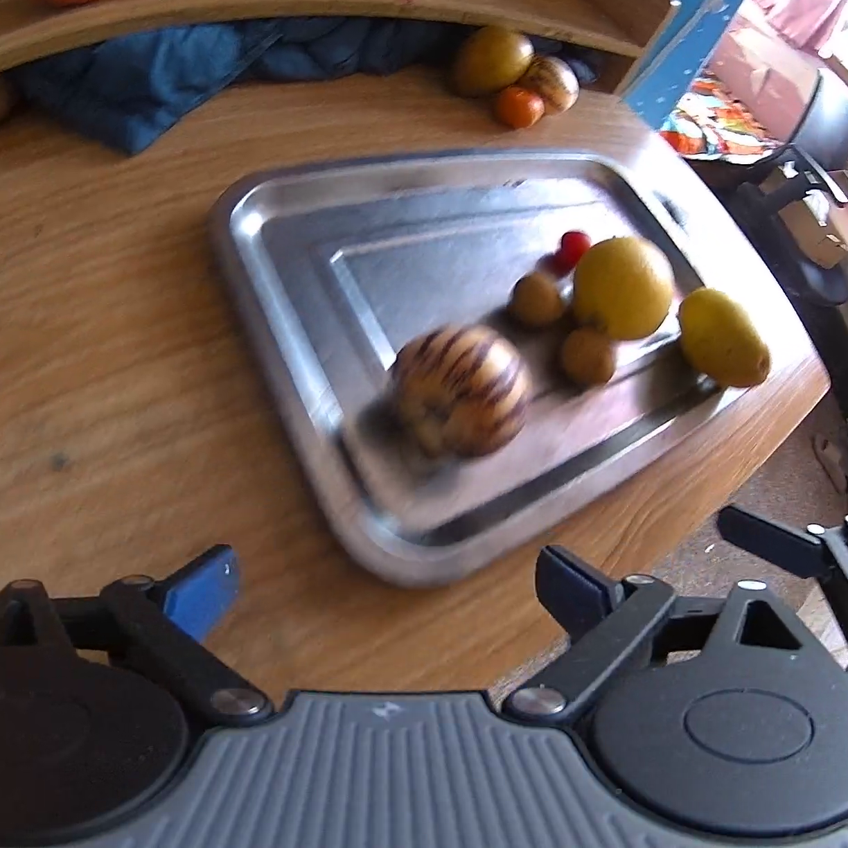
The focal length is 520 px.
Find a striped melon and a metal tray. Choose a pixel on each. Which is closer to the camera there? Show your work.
Striped melon: at (460, 391), depth ≈ 17.3 cm
Metal tray: at (274, 306), depth ≈ 20.5 cm
Comparison: 17.3 < 20.5
Closer: striped melon
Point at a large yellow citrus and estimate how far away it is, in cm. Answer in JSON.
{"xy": [623, 286], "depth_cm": 22.1}
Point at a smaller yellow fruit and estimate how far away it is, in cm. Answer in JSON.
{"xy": [722, 347], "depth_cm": 23.6}
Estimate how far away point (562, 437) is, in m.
0.230
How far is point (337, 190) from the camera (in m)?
0.241
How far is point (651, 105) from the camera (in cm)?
51.3
